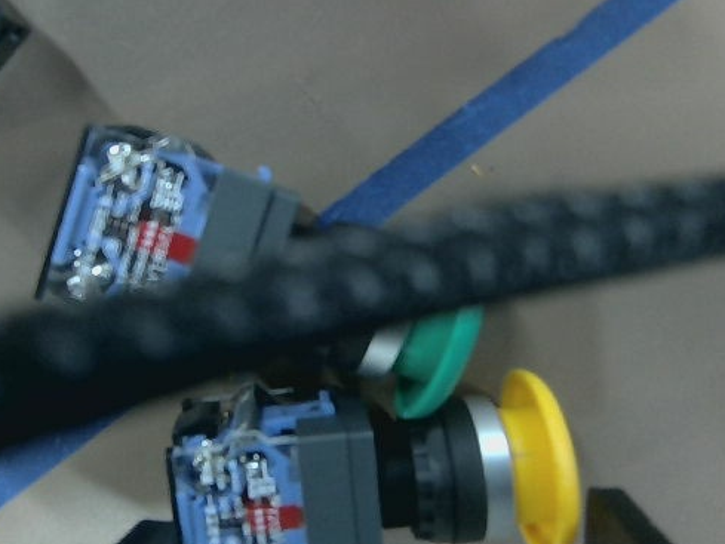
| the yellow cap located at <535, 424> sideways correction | right by 3 cm |
